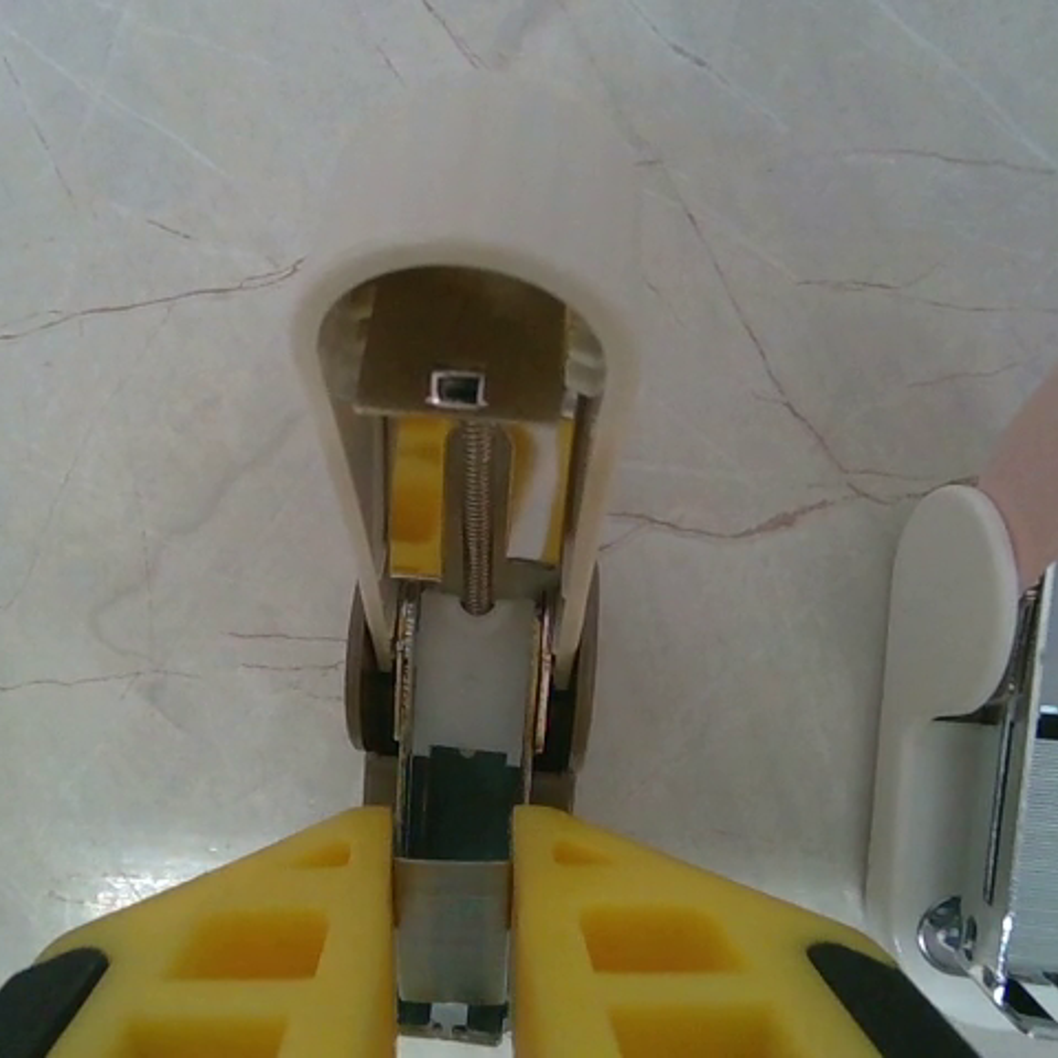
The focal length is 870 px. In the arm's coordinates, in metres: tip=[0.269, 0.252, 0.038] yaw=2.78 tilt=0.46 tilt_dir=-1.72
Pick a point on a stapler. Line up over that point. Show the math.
Stapler: pixel (468, 232)
Spot straight below the gripper: (448, 858)
Offset right in the image: about 0.006 m
Offset up in the image: about 0.052 m
Image right, in the arm's axes = (cos(yaw), sin(yaw)) = (cos(2.78), sin(2.78)) = (-0.935, 0.354)
Image up, in the arm's axes = (-sin(yaw), cos(yaw)) = (-0.354, -0.935)
Move = offset right * image right + offset up * image up = 0.006 * (-0.935, 0.354) + 0.052 * (-0.354, -0.935) = (-0.024, -0.046) m
Target = tip + move = (0.269, 0.252) + (-0.024, -0.046) = (0.245, 0.206) m
Distance to move = sqrt((-0.024)^2 + (-0.046)^2) = 0.052 m
Lined up to begin with (within 0.02 m)? 0.052 >= 0.02, so no
